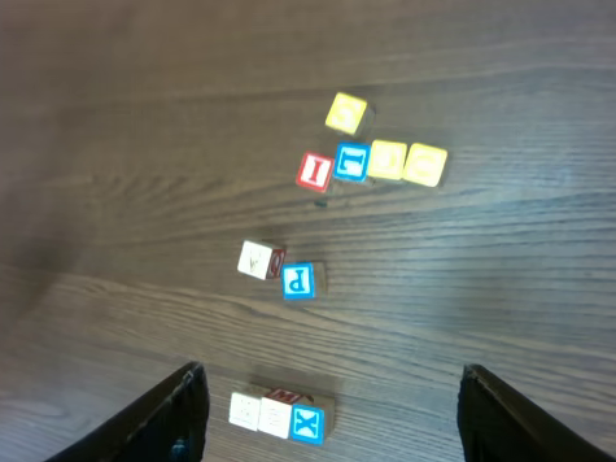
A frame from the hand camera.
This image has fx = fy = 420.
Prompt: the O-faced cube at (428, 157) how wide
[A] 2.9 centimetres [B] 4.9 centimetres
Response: A

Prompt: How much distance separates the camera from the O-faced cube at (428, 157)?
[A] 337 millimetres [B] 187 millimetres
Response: A

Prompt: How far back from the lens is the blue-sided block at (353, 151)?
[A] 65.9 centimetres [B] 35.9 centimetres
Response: B

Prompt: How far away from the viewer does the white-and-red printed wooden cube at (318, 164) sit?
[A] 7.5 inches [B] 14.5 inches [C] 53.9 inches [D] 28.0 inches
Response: B

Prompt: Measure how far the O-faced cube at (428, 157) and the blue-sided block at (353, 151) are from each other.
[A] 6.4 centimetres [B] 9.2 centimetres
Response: A

